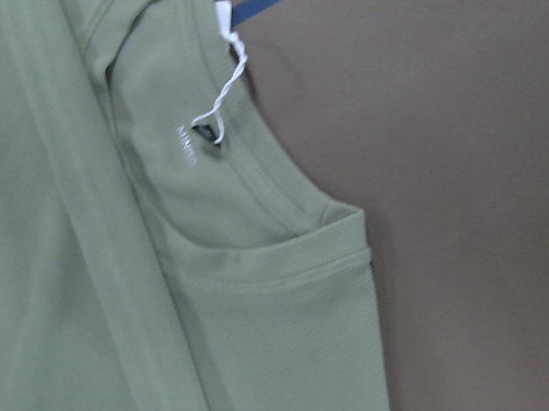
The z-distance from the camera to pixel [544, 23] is 25.0 cm.
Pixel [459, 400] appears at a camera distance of 24.9 cm.
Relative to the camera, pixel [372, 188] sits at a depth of 26.3 cm.
